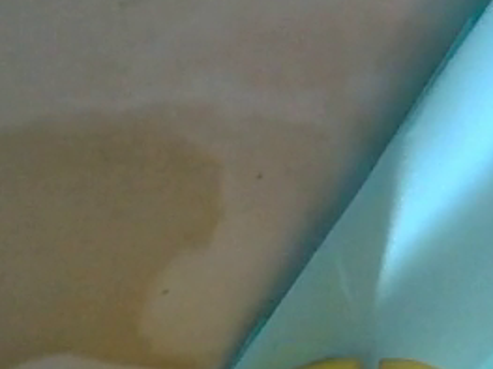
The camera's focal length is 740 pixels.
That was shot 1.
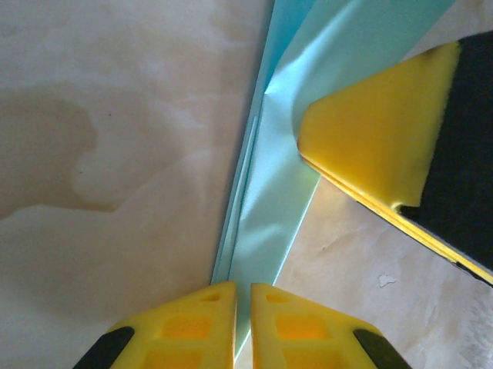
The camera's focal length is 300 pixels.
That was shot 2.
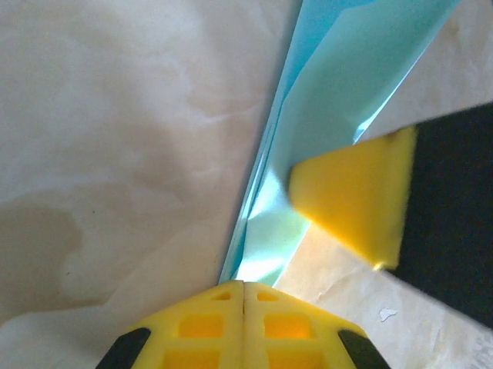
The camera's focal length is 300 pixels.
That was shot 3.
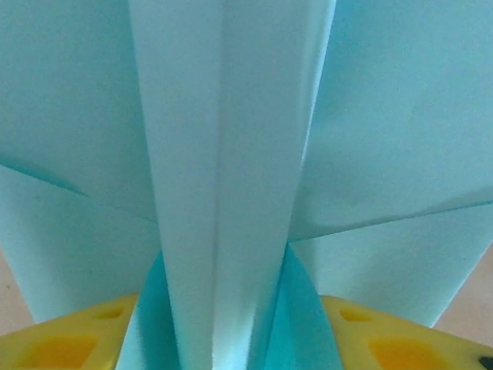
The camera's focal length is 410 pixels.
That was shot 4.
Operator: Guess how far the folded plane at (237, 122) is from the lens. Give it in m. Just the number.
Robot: 0.080
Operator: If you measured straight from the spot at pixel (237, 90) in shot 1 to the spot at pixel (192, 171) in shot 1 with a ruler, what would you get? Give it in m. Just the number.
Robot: 0.009
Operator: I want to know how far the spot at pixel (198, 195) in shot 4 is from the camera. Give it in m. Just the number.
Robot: 0.082
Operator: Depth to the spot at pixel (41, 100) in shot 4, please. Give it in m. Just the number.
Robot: 0.085
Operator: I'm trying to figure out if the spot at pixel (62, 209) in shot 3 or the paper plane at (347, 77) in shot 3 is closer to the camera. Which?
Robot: spot at pixel (62, 209) in shot 3
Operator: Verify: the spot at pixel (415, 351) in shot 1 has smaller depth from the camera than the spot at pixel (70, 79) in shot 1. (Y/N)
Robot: N
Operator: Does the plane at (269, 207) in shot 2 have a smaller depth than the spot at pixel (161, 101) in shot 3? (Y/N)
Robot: N
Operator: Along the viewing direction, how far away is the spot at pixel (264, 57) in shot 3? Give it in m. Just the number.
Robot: 0.092
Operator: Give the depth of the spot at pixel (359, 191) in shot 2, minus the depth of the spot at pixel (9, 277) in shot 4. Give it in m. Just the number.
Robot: -0.022
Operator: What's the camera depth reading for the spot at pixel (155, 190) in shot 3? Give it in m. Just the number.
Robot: 0.077
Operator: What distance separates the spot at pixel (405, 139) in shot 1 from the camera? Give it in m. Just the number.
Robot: 0.083
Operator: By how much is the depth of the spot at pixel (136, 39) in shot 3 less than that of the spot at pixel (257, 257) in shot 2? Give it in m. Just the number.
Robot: 0.028
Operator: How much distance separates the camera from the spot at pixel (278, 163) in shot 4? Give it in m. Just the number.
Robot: 0.085
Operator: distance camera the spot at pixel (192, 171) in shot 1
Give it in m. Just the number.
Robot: 0.072
